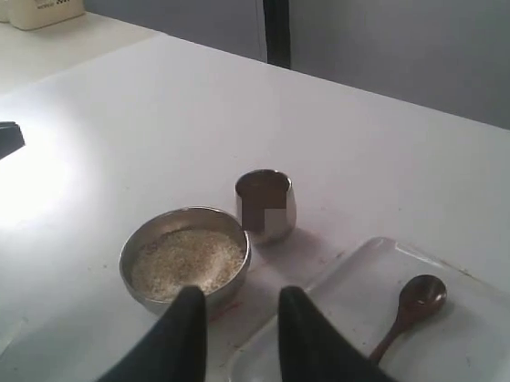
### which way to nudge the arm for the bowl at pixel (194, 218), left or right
left

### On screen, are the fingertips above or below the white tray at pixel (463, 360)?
above

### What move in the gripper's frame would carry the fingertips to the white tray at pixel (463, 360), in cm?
right by 21.2 centimeters; down by 21.4 centimeters; forward by 23.6 centimeters

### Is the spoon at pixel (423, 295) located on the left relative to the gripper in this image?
no

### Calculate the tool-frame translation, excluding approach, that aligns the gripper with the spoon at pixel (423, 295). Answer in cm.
right by 19.6 centimeters; down by 18.5 centimeters

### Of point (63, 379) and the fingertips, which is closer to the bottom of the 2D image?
point (63, 379)

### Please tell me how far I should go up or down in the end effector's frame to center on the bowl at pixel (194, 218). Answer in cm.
down by 13.9 centimeters

